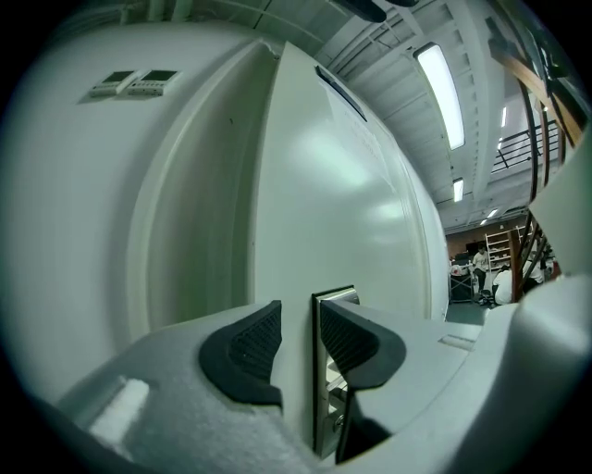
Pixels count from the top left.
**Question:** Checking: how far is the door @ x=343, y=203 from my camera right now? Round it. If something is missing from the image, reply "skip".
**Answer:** Approximately 18 cm.

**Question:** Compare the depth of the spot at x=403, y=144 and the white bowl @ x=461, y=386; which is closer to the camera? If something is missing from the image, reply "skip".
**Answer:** skip

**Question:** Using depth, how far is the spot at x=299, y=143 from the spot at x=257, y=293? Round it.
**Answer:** Approximately 16 cm.

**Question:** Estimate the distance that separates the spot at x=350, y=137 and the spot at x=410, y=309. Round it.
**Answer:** Approximately 54 cm.

